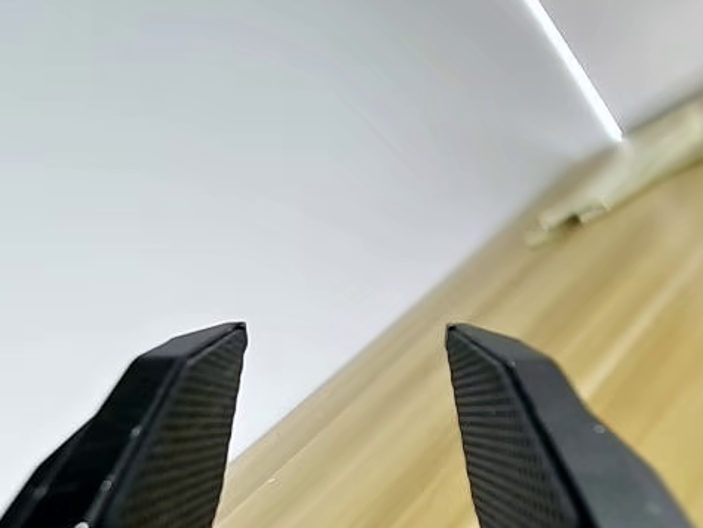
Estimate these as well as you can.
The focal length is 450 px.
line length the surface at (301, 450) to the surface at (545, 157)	0.659 metres
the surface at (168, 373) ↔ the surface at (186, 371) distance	0.003 metres
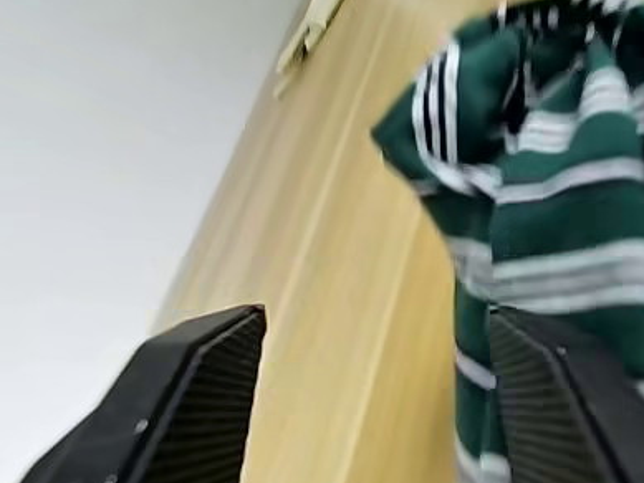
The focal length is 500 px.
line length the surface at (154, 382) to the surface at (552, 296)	0.069 metres
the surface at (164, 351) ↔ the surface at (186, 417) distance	0.011 metres
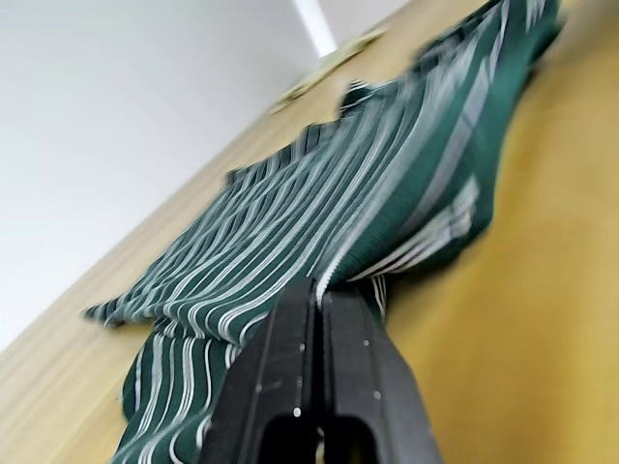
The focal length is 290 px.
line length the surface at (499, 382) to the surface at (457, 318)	0.024 metres
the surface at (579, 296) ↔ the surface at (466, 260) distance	0.033 metres
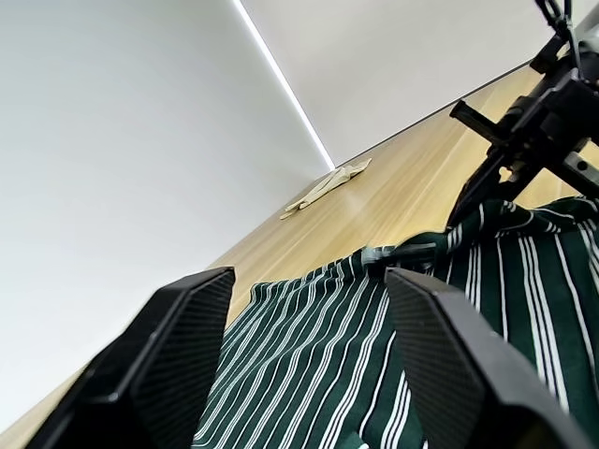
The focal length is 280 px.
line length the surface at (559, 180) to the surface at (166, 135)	0.852 metres
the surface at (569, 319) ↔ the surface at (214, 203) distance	0.840 metres
